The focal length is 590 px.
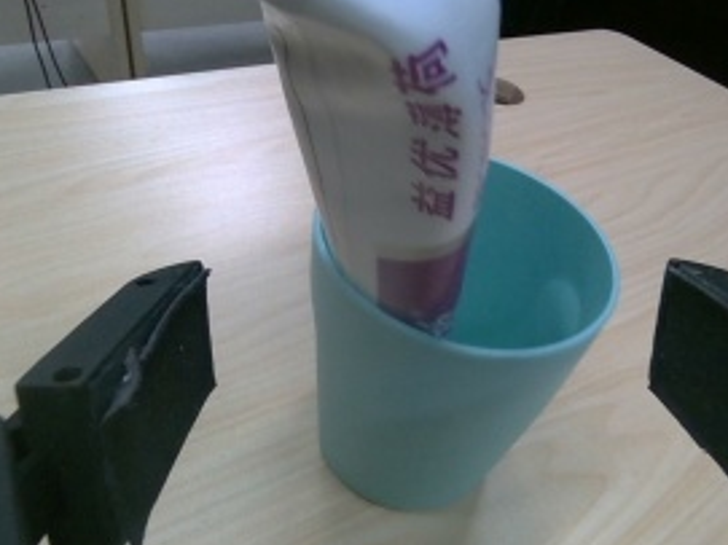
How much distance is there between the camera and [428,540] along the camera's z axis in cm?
20.3

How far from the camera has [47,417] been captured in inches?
2.53

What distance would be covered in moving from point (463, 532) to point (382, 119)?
0.17 meters

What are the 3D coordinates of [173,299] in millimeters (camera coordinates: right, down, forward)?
(-28, 4, 86)

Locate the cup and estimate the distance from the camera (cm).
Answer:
(458, 369), 13.7 cm

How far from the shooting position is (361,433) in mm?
180

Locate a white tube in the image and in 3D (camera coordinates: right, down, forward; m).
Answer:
[388, 106], at (0.003, -0.023, 0.080)

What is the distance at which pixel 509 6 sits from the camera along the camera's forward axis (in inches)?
54.89

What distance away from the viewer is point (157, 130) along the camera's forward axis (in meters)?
0.36

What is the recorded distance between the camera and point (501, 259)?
20.8 cm

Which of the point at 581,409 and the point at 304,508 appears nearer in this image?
the point at 304,508

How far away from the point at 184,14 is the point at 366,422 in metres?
1.41

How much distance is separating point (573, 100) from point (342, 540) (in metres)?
0.41

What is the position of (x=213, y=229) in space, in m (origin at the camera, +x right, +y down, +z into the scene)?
(-0.077, -0.022, 0.301)

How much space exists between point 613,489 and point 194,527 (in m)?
0.16

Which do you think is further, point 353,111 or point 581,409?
point 581,409

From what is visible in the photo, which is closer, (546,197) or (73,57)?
(546,197)

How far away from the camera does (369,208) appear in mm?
105

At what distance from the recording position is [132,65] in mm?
1375
